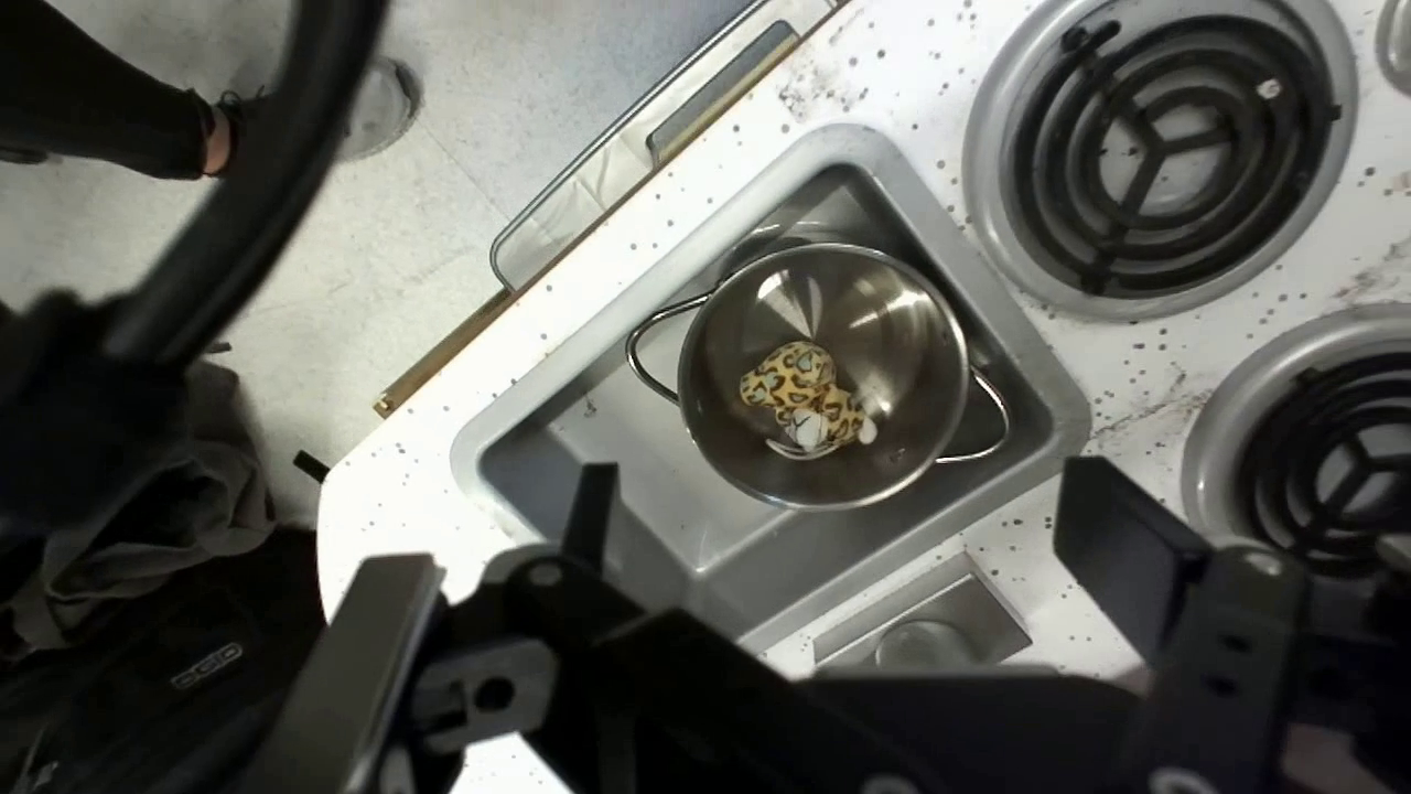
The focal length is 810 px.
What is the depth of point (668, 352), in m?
0.380
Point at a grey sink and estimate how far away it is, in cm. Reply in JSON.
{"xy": [660, 485], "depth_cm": 42.7}
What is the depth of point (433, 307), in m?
0.991
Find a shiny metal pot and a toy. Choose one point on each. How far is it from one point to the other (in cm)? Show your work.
Shiny metal pot: pixel (908, 331), depth ≈ 34.7 cm
Toy: pixel (795, 376), depth ≈ 36.7 cm
Difference across the image ≈ 5.0 cm
Depth difference = 36.7 − 34.7 = 2.0 cm
Total distance = √(difference across the image² + depth difference²) = √(5.0² + 2.0²) = 5.4 cm
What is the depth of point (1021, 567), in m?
0.372
